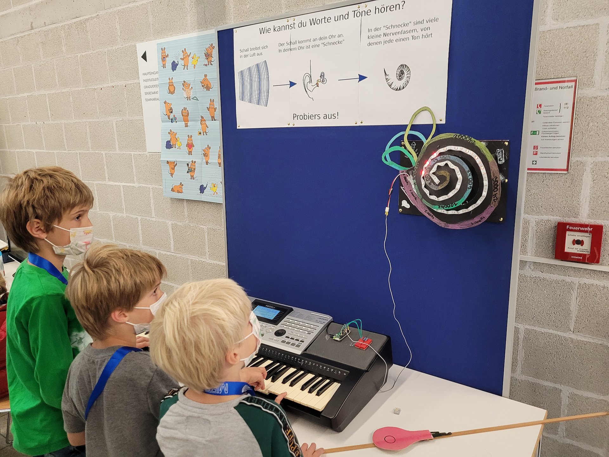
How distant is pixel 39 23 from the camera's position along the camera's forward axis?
2691 millimetres

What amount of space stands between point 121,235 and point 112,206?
19 centimetres

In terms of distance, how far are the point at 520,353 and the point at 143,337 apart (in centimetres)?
134

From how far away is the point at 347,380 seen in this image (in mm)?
1166

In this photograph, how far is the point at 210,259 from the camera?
7.23ft

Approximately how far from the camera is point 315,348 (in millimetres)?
1318

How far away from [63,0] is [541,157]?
2710mm

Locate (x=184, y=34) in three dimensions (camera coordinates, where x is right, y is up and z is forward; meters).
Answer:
(-0.58, 0.94, 2.05)

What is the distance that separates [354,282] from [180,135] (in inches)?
49.4

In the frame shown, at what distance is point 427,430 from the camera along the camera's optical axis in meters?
1.09

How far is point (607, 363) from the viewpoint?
138cm

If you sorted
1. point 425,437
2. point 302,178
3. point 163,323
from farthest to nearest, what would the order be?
point 302,178, point 425,437, point 163,323

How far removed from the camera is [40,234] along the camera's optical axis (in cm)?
136

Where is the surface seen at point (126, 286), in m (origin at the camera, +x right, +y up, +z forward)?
(-0.47, -0.15, 1.12)

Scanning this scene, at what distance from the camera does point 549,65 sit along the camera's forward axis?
1.31m

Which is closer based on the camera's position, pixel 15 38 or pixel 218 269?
pixel 218 269

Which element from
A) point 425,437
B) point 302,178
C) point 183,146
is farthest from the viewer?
point 183,146

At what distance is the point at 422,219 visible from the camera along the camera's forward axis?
4.25 feet

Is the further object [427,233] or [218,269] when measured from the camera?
[218,269]

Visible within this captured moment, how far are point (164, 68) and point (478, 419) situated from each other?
204 centimetres

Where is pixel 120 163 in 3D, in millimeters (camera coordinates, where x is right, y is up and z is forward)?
(-1085, 380, 2500)

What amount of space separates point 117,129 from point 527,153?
7.14 feet

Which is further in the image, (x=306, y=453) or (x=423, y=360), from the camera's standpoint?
(x=423, y=360)
